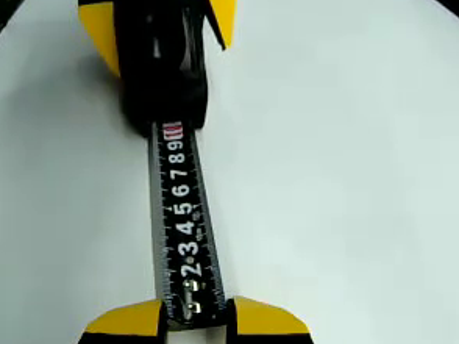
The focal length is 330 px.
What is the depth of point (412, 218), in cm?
14.6
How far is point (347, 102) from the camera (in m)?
0.21
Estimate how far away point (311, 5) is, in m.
0.31
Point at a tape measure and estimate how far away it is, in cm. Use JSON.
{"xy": [191, 293], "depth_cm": 11.8}
